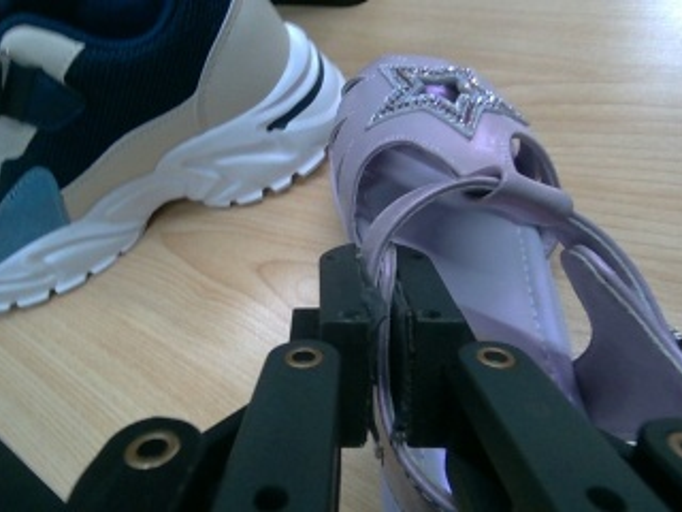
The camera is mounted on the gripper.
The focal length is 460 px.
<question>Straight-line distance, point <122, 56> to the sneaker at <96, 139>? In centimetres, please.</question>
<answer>3</answer>
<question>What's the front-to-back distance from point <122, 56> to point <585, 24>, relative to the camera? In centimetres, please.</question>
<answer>7</answer>
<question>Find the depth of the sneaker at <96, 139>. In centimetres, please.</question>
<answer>17</answer>
